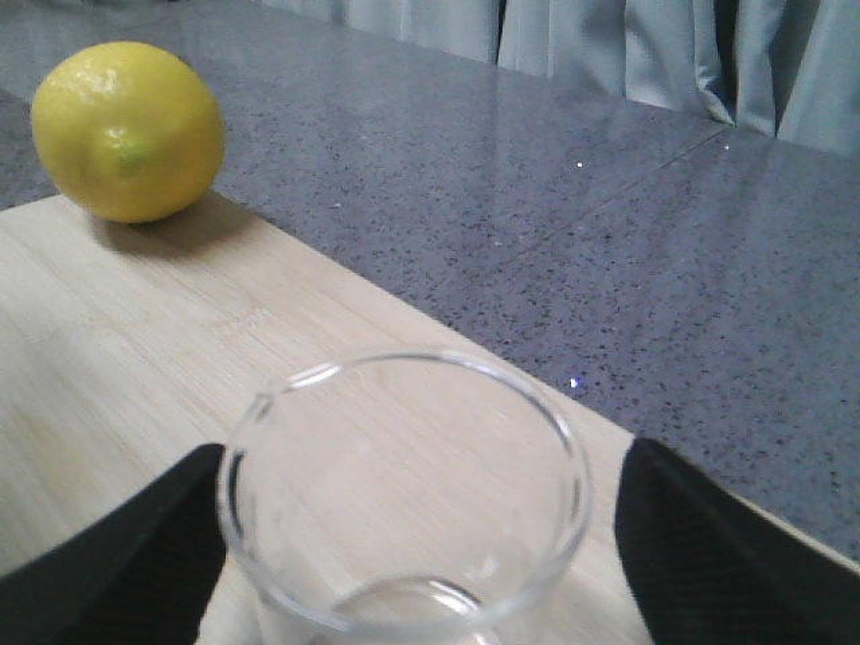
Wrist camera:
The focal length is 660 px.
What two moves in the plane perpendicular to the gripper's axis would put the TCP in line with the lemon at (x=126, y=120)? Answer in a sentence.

The in-plane displacement from the gripper axis to the lemon at (x=126, y=120) amounts to 9.9 cm left and 5.2 cm up.

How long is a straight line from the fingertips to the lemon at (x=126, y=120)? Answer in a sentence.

The distance separating the lemon at (x=126, y=120) from the fingertips is 16.9 cm.

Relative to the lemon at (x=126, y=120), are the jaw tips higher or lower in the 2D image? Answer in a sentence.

In the 2D image, the jaw tips appear lower than the lemon at (x=126, y=120).

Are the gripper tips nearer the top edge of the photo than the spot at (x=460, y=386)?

No.

